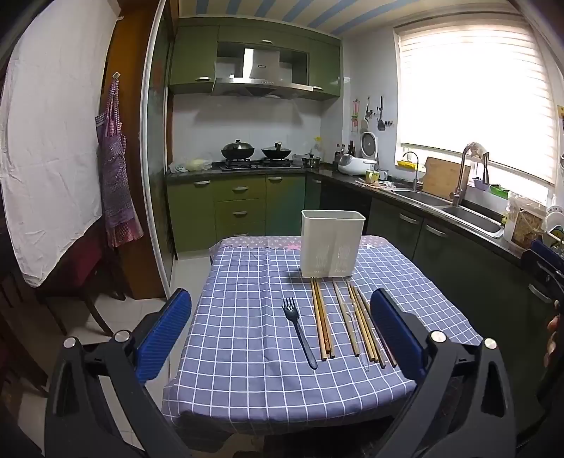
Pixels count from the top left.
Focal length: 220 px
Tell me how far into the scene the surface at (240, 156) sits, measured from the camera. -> 75.8 in
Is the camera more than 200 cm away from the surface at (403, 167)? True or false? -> false
